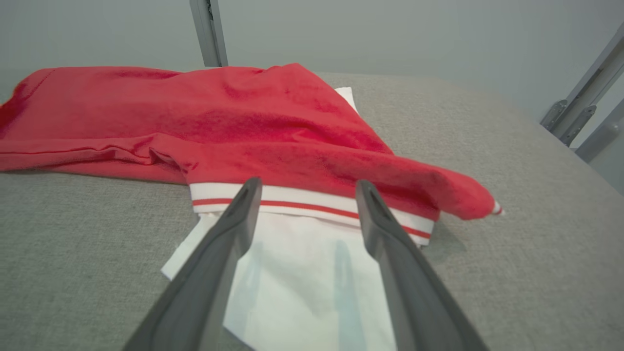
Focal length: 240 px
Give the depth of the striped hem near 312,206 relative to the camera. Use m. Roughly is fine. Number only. 0.16
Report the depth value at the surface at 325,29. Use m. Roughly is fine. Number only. 0.57
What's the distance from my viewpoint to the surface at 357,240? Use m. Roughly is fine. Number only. 0.15
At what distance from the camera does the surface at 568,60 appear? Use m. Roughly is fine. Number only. 0.58
